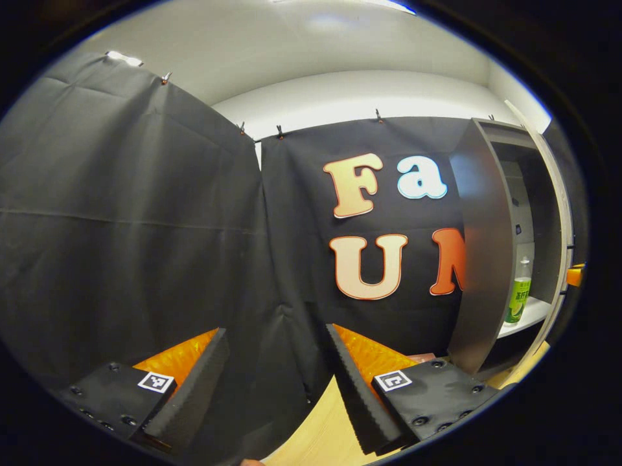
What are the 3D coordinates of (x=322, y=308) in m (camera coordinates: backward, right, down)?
(-0.858, 0.059, 0.374)

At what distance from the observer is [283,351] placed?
0.754 m

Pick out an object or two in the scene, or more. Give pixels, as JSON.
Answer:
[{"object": "green bottle", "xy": [518, 294]}, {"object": "light wooden tabletop", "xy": [315, 433]}, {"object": "cabinet", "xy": [477, 246]}]

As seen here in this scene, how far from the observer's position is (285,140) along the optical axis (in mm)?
1074

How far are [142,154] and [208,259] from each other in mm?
393

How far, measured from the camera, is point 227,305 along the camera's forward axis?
1.936 feet

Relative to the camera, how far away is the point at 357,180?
88.5cm

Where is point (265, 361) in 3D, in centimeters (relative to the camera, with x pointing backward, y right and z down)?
(-66.8, -15.6, 58.6)

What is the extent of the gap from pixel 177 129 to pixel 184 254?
44.3 centimetres

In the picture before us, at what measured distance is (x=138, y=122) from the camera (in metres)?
0.317

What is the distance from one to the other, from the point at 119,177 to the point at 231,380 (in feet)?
2.569

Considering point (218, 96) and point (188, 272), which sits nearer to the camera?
point (188, 272)

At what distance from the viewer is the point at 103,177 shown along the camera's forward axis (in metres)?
0.249

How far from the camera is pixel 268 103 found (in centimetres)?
140.1

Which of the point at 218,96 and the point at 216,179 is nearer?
the point at 216,179

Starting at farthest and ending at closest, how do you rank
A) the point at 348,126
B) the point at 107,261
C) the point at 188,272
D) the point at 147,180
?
the point at 348,126 > the point at 188,272 > the point at 147,180 > the point at 107,261

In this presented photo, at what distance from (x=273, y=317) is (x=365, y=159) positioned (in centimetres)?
89.1

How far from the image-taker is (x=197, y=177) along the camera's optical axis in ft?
1.838
